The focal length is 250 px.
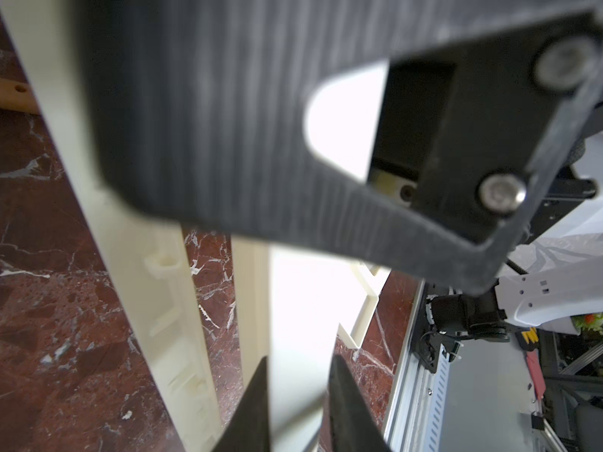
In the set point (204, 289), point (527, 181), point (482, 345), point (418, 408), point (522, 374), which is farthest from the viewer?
point (522, 374)

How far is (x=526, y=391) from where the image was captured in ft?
2.280

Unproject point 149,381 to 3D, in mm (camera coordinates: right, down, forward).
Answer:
(-134, 128, 225)

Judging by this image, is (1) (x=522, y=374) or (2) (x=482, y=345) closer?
(2) (x=482, y=345)

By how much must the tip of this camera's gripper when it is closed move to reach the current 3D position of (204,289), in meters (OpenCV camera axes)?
(-0.104, 0.014, 0.178)

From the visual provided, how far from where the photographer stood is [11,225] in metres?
0.201

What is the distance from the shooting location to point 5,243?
0.197 meters

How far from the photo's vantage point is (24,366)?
0.185 meters

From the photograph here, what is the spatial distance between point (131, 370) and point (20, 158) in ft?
0.633

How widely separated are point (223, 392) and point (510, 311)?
1.326 ft

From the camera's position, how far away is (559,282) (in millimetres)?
324

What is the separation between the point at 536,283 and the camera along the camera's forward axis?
0.350m

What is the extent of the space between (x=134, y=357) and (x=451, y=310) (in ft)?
1.602

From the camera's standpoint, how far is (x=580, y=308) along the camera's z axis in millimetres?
308

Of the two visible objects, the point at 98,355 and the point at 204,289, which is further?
the point at 204,289

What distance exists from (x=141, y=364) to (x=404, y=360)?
391mm

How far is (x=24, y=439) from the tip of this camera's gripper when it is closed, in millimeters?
225

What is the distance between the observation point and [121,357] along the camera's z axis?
218 millimetres

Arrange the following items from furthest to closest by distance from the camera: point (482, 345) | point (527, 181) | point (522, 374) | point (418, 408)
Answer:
point (522, 374)
point (482, 345)
point (418, 408)
point (527, 181)

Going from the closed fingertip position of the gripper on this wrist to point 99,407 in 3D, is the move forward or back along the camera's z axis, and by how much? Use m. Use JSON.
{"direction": "forward", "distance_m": 0.106}

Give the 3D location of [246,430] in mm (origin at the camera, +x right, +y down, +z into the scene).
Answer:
(-13, 47, 62)

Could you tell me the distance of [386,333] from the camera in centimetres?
42.5

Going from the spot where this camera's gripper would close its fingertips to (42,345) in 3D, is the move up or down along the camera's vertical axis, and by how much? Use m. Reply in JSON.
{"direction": "down", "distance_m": 0.035}

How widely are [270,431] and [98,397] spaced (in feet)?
0.704

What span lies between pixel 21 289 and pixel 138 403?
0.407ft

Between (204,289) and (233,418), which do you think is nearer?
(233,418)

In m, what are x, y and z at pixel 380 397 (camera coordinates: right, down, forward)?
(0.118, 0.239, 0.377)
